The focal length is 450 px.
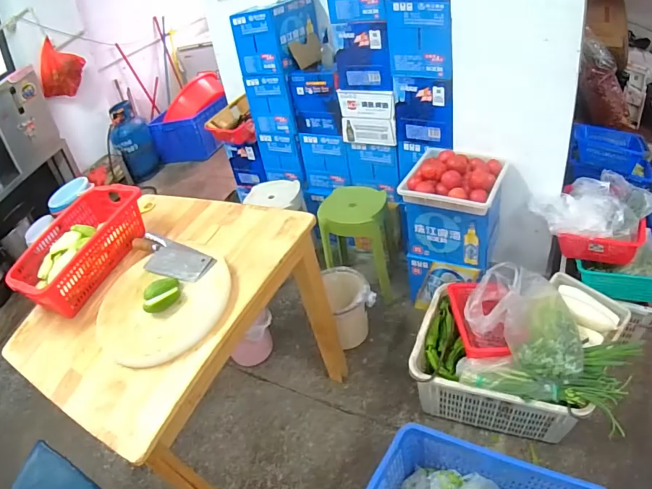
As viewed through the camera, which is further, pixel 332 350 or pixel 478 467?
pixel 332 350

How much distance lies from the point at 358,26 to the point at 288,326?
3.588 ft

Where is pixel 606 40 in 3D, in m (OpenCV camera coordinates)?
(1.279, -1.071, 1.695)

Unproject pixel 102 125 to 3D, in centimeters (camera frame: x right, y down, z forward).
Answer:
(-120.5, -67.0, 211.9)

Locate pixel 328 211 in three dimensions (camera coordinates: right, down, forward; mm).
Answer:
(7, -113, 1535)

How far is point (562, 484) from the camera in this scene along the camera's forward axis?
868mm

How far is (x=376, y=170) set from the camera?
164.1 cm

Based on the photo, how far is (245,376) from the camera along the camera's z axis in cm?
151.3

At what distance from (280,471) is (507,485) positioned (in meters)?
0.70

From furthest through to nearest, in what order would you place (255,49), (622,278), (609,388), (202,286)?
(255,49) > (622,278) > (609,388) > (202,286)

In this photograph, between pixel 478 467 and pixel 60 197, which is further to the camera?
pixel 60 197

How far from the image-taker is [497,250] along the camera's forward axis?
161.5 cm

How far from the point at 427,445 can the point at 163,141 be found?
6.833 feet

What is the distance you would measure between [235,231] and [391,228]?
76.5 cm

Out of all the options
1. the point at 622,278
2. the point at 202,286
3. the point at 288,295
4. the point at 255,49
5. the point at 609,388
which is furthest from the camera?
the point at 288,295

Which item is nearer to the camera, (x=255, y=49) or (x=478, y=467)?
(x=478, y=467)

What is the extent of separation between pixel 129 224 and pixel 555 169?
1274 mm

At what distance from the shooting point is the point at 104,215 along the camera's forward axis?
1196 millimetres

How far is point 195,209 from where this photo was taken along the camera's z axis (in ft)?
4.00

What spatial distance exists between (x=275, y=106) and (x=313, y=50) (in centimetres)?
24.9

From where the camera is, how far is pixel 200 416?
4.548 ft

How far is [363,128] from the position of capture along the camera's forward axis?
5.069ft

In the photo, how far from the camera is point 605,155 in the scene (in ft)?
4.63
